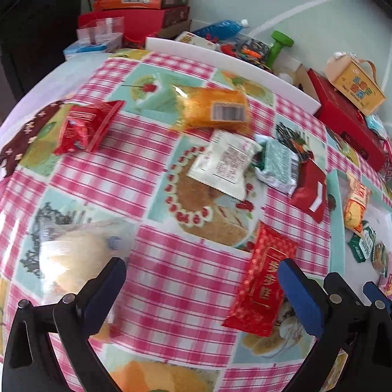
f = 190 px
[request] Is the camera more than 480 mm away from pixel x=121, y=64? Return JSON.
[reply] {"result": false}
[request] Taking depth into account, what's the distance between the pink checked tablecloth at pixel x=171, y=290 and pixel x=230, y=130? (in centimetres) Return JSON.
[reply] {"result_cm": 19.8}
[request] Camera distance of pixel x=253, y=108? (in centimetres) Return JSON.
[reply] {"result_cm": 26.7}
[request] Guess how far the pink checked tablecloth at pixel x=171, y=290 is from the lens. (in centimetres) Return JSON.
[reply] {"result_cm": 15.3}
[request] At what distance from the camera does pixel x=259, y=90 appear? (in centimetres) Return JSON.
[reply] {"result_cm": 28.8}
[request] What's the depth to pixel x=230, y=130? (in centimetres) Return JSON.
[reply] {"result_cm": 22.8}
